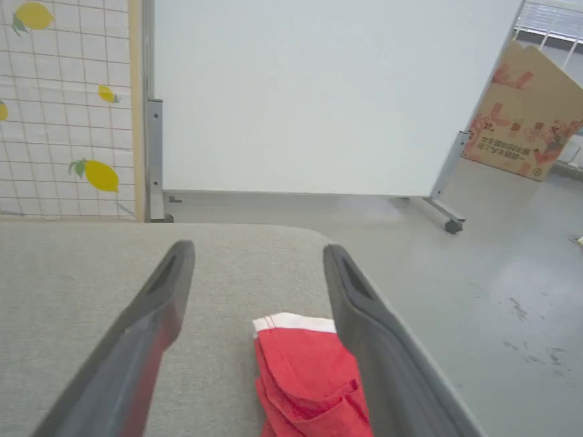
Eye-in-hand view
<question>What's the camera depth reading for point (169, 88), in centimetres?</question>
<answer>approx. 88.3 centimeters</answer>
<question>What's the camera depth reading for point (346, 198), in centimetres?</question>
<answer>approx. 139.4 centimeters</answer>
<question>What's the camera depth reading for point (582, 56), in centimetres?</question>
<answer>approx. 217.5 centimeters</answer>
<question>What's the camera depth reading for point (203, 265), in centimetres?</question>
<answer>approx. 35.7 centimeters</answer>
<question>What's the camera depth reading for point (77, 243), in centimetres?</question>
<answer>approx. 33.6 centimeters</answer>
<question>What's the camera depth reading for point (498, 203), in centimetres?</question>
<answer>approx. 166.0 centimeters</answer>
<question>If I'm looking through this camera, how far away is point (285, 153), in centimetres?</question>
<answer>approx. 110.9 centimeters</answer>
<question>How far is point (285, 153) to point (346, 198), in centimetres?</question>
<answer>approx. 40.0 centimeters</answer>
